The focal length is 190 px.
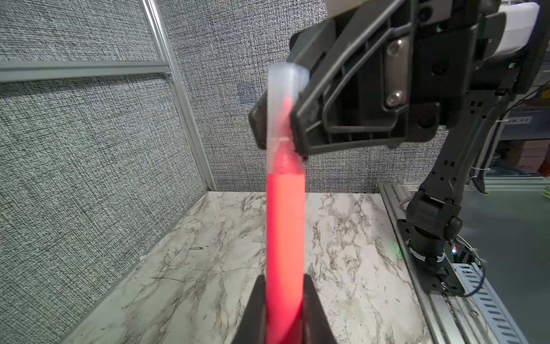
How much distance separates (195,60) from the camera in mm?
692

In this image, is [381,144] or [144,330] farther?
[144,330]

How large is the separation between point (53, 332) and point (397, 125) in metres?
0.72

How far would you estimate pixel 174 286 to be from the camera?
1.504 ft

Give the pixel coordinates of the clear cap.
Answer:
[282,119]

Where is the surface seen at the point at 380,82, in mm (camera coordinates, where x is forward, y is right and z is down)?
(98, 50, -44)

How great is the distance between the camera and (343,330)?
34.6 centimetres

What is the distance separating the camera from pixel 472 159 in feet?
1.10

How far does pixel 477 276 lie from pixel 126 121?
0.96m

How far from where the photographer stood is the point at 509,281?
0.38 m

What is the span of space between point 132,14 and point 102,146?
0.41 meters

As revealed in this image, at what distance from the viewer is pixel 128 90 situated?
0.59 m

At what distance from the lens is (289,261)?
72 mm

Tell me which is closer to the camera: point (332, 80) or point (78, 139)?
point (332, 80)

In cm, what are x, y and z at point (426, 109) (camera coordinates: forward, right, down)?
(10.9, 8.2, -3.5)

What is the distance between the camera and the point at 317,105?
75 millimetres

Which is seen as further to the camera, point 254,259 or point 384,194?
point 384,194

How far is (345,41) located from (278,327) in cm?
11.1
